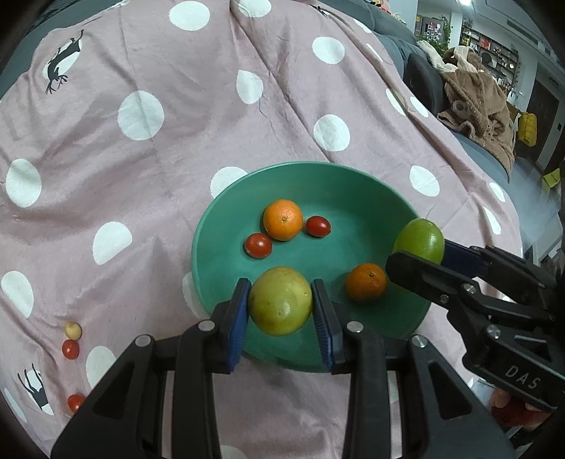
camera frame: the location of the green fruit located at [420, 240] relative to the pink polka-dot cloth located at [177, 159], as left/right, up/down, forward/back distances?
23.5 centimeters right, then 11.3 centimeters down, then 18.0 centimeters back.
If the robot picked up the green fruit located at [420, 240] and set it down at the green bowl located at [219, 226], would the object move farther from the camera or closer to the camera?
Farther.
To place the yellow-green fruit located at [280, 300] at the green fruit located at [420, 240], which direction across the image would it travel, left or right?
Right.
Quick one: in the image, is the pink polka-dot cloth located at [177, 159] down or up from the yellow-green fruit located at [280, 300]?
Up.
Determine if the green fruit located at [420, 240] sits right or left of the green bowl located at [219, 226] in the picture.
Right.
Is the yellow-green fruit located at [280, 300] narrow enough to fit in a gripper that opens to 1.4 centimeters? True or false?
False.
Against the yellow-green fruit located at [280, 300], is the green bowl located at [219, 226] nearer to or farther from the camera? Reply closer or farther.
Farther.
